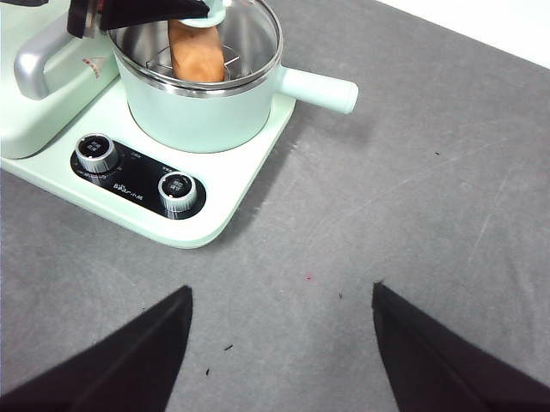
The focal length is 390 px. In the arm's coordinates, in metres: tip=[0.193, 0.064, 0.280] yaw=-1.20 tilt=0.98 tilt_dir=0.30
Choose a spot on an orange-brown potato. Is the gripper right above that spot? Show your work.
Orange-brown potato: pixel (196, 55)
Where the gripper would land: (249, 408)
Error right in the picture: about -0.069 m
Error up in the picture: about 0.272 m
Picture right, in the arm's axes = (cos(yaw), sin(yaw)) = (cos(-1.20), sin(-1.20)) = (0.362, -0.932)
Picture up, in the arm's axes = (-sin(yaw), cos(yaw)) = (0.932, 0.362)
Move = error right * picture right + error up * picture up = -0.069 * (0.362, -0.932) + 0.272 * (0.932, 0.362) = (0.229, 0.163) m
New position = tip + move = (0.193, 0.064) + (0.229, 0.163) = (0.422, 0.227) m
Length of the move = sqrt(0.229^2 + 0.163^2) = 0.281 m
Lined up (within 0.02 m)? 0.281 >= 0.02, so no
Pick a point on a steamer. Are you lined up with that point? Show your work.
Steamer: pixel (197, 112)
Where the gripper would land: (249, 408)
Error right in the picture: about -0.063 m
Error up in the picture: about 0.218 m
Picture right, in the arm's axes = (cos(yaw), sin(yaw)) = (cos(-1.20), sin(-1.20)) = (0.362, -0.932)
Picture up, in the arm's axes = (-sin(yaw), cos(yaw)) = (0.932, 0.362)
Move = error right * picture right + error up * picture up = -0.063 * (0.362, -0.932) + 0.218 * (0.932, 0.362) = (0.180, 0.138) m
New position = tip + move = (0.193, 0.064) + (0.180, 0.138) = (0.373, 0.202) m
Length of the move = sqrt(0.180^2 + 0.138^2) = 0.227 m
Lined up (within 0.02 m)? 0.227 >= 0.02, so no
